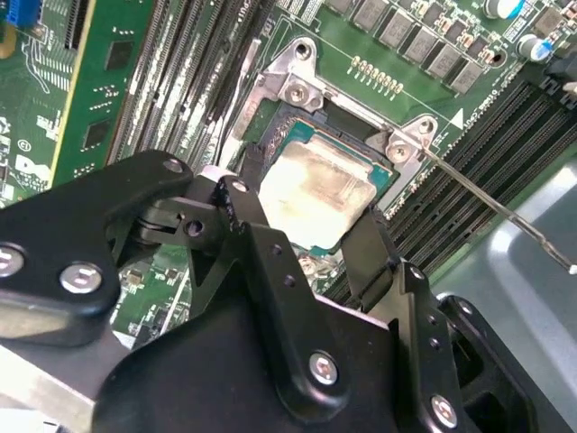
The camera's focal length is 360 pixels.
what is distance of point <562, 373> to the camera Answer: 121 mm, roughly.
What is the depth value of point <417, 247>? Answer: Estimated at 173 mm.
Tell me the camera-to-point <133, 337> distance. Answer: 215 mm from the camera.
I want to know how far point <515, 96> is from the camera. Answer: It's about 130 mm away.
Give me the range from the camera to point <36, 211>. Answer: Its depth is about 66 mm.
